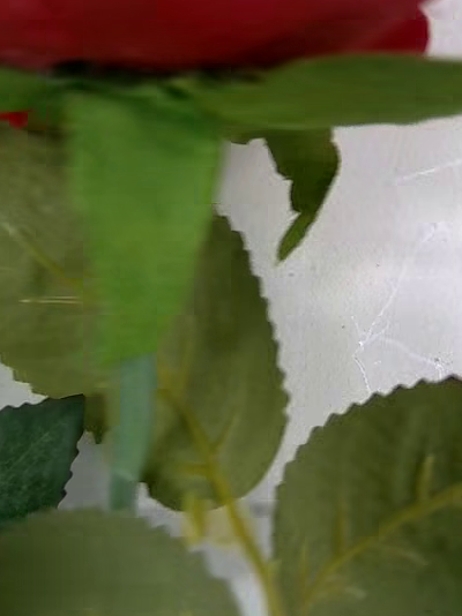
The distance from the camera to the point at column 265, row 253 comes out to 89mm.
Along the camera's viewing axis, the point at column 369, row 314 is 94mm out.
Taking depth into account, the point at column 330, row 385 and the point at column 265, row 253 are 33mm apart.
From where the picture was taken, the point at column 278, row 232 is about 88mm away.
